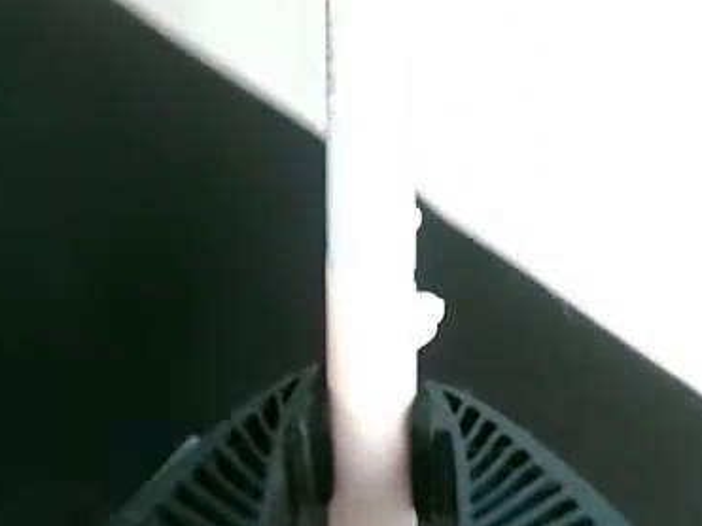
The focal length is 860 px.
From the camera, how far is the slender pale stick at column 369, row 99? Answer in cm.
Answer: The range from the camera to the slender pale stick at column 369, row 99 is 13.5 cm.
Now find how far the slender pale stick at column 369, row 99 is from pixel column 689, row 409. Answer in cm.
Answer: Pixel column 689, row 409 and the slender pale stick at column 369, row 99 sit about 39.8 cm from each other.
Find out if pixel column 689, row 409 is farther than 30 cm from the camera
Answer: Yes
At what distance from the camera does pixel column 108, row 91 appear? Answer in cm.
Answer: Relative to the camera, pixel column 108, row 91 sits at a depth of 59.2 cm.
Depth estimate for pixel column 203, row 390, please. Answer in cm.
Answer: Measured from the camera, pixel column 203, row 390 is 44.5 cm away.
